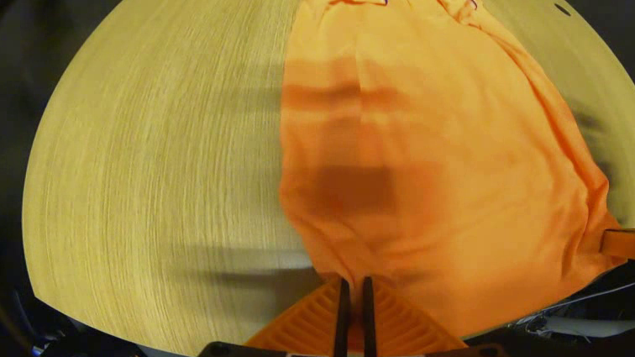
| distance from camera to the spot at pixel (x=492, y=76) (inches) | 8.6 |
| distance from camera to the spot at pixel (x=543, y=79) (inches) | 8.4 |
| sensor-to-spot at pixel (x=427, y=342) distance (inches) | 3.0 |
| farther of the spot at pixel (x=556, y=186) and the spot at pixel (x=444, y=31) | spot at pixel (x=444, y=31) |
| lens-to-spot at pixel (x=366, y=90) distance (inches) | 8.2 |
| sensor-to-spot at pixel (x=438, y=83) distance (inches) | 8.4 |
